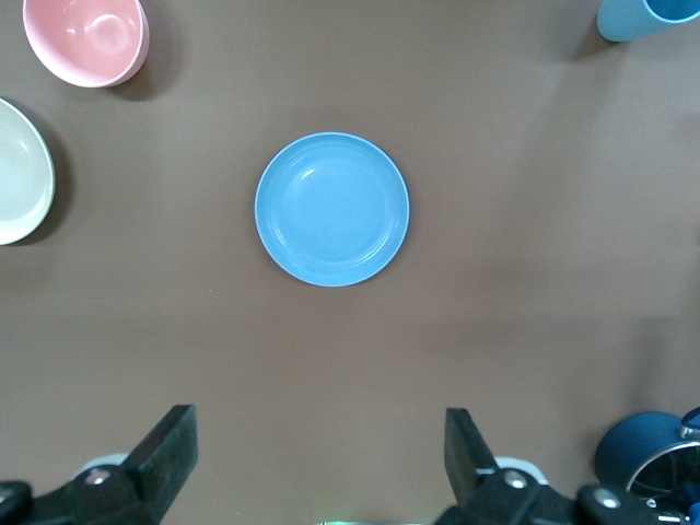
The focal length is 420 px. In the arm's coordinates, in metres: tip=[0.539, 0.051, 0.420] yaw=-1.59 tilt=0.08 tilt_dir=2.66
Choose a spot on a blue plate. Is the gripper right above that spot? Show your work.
Blue plate: pixel (331, 199)
Going straight down, the gripper lands at: (352, 250)
Offset right in the picture ≈ -0.027 m
Offset up in the picture ≈ 0.068 m
Picture right, in the arm's axes = (cos(yaw), sin(yaw)) = (cos(-1.59), sin(-1.59)) = (-0.019, -1.000)
Picture up, in the arm's axes = (-sin(yaw), cos(yaw)) = (1.000, -0.019)
Move = offset right · picture right + offset up · picture up = -0.027 · (-0.019, -1.000) + 0.068 · (1.000, -0.019) = (0.069, 0.026) m
New position = tip + move = (0.539, 0.051) + (0.069, 0.026) = (0.608, 0.077) m
Distance to move = √(0.069² + 0.026²) = 0.074 m
Lined up (within 0.02 m)? 0.074 ≥ 0.02, so no
